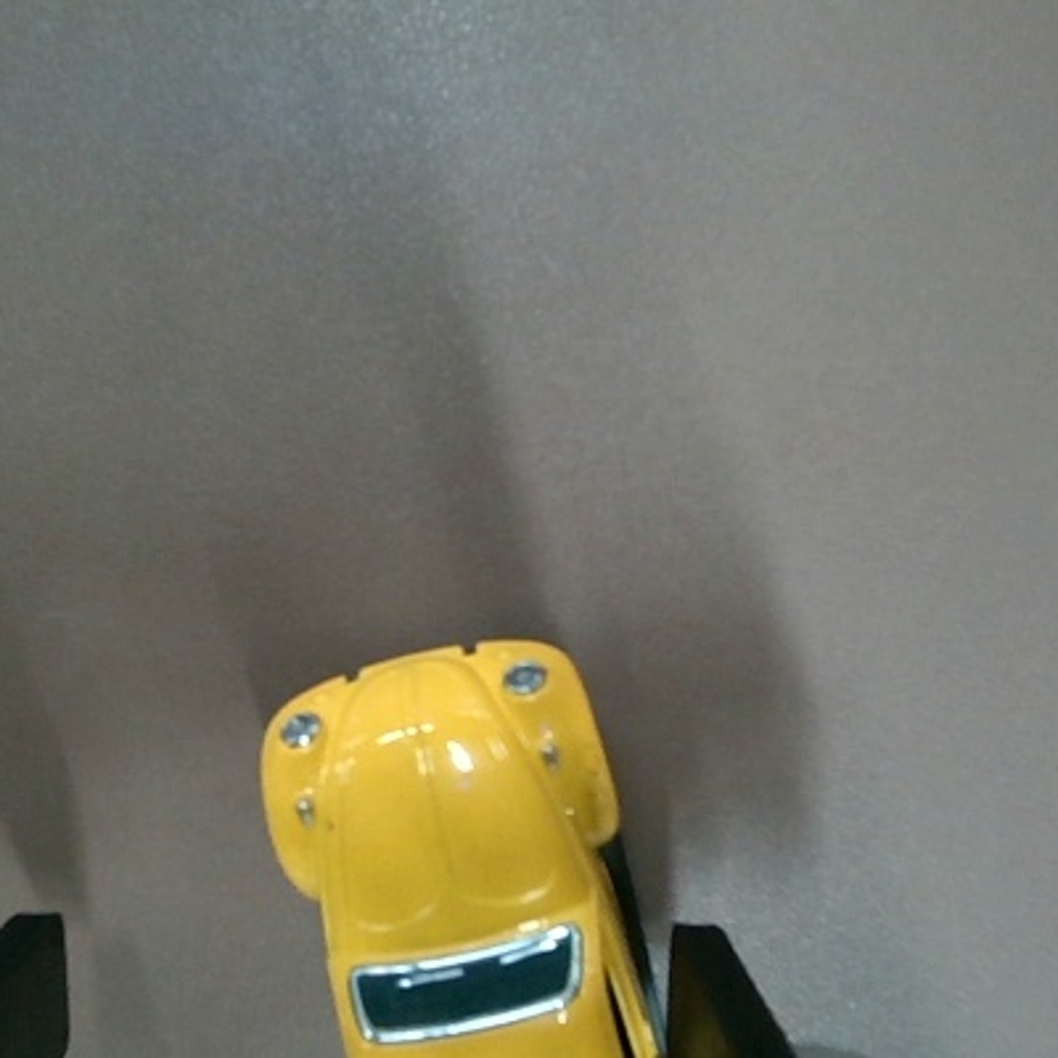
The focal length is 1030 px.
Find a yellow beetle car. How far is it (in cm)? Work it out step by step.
Position in the image: (440, 800)
Edges: (331, 981), (619, 909)
Apparent size = sqrt((619 - 331)^2 + (981 - 909)^2) = 297 px
Real size ≈ 3.8 cm
Distance from the camera = focal length * real size / apparent size = 1030 * 3.8 / 297 = 13.2 cm
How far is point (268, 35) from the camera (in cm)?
14.0
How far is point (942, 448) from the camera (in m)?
0.143
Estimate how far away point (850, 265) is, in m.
0.140
